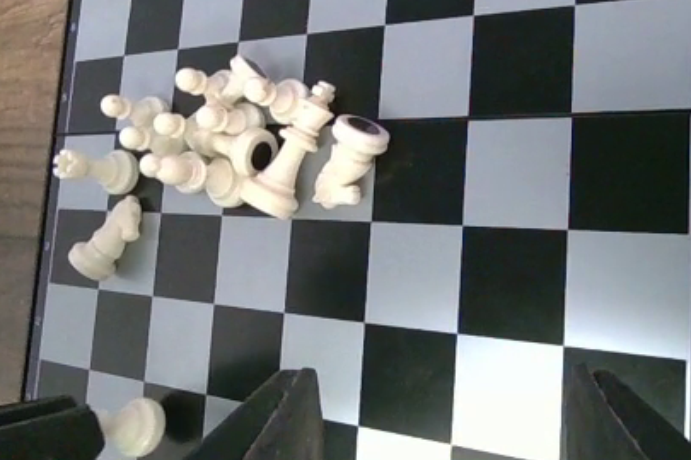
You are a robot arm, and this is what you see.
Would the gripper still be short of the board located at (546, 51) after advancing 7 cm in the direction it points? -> yes
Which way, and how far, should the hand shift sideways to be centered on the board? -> right: 3 cm
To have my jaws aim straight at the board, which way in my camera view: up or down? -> up
